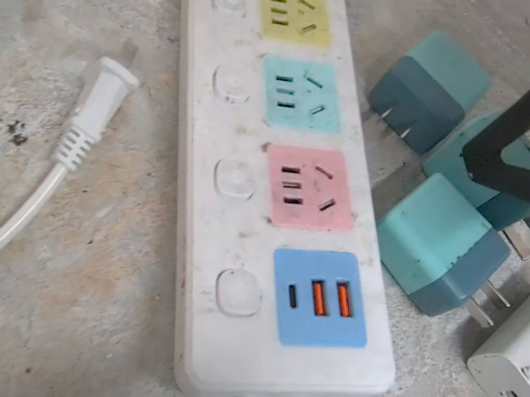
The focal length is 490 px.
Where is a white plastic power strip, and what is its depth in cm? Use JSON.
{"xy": [282, 336], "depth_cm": 17.4}
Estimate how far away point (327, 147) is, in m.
0.21
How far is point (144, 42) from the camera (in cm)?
23.3
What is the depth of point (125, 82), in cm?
19.5
